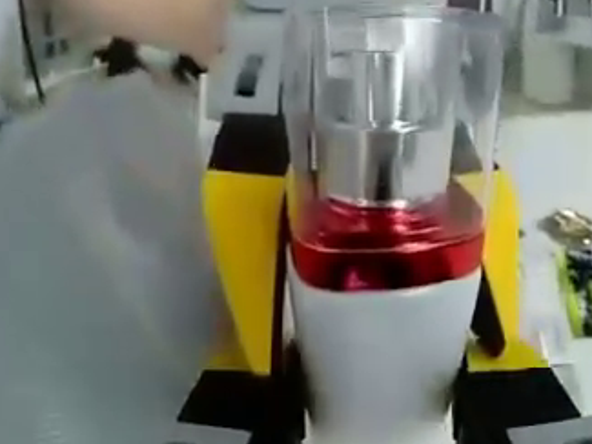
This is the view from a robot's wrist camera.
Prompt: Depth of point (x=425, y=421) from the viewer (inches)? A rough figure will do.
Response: Its depth is about 3 in.

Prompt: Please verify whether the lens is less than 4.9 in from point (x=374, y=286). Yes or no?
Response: yes

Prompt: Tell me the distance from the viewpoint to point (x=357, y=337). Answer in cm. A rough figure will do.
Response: It's 7 cm away.

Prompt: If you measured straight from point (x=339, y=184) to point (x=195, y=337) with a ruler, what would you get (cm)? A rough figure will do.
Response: About 27 cm apart.

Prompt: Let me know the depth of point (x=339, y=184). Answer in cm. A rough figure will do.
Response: Its depth is about 6 cm.

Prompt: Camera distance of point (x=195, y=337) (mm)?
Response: Close to 296 mm.

